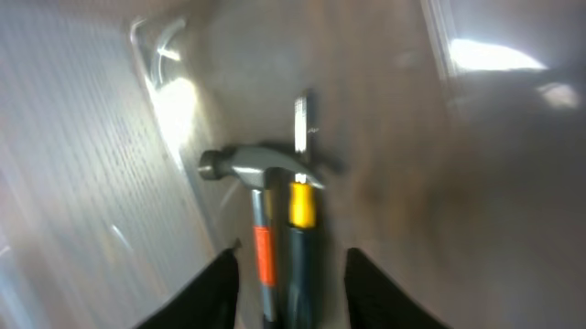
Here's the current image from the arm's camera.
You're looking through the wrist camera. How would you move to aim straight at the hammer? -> The offset is 2.6 centimetres to the left and 0.1 centimetres up.
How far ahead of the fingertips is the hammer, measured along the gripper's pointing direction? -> That'd be 8.1 centimetres.
